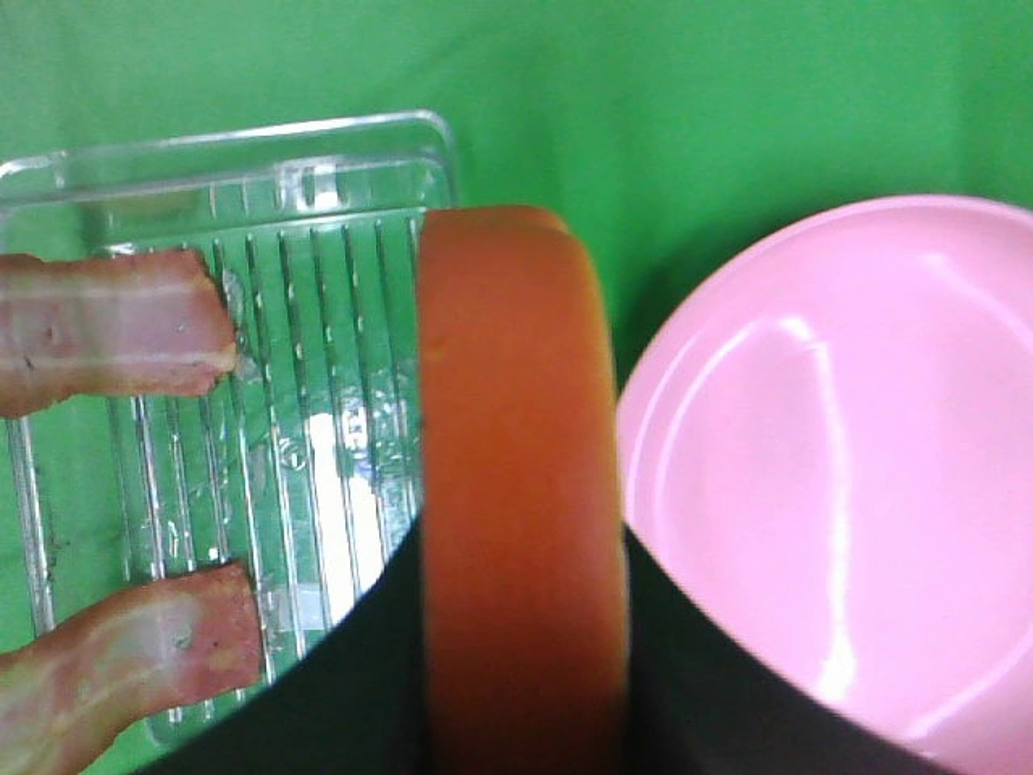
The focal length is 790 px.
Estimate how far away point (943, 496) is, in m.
0.293
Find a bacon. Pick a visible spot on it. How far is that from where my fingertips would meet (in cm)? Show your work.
Where the fingertips would meet: pixel (512, 561), depth ≈ 12.1 cm
Bacon: pixel (138, 323), depth ≈ 27.2 cm
Forward = object depth − fingertip depth = 27.2 − 12.1 = 15.1 cm
Right of the fingertips ≈ -12.7 cm
Down from the fingertips ≈ -4.1 cm
Distance = √(forward² + right² + down²) = √(15.1² + (-12.7)² + (-4.1)²) = 20.2 cm
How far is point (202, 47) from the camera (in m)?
0.275
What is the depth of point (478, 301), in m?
0.076
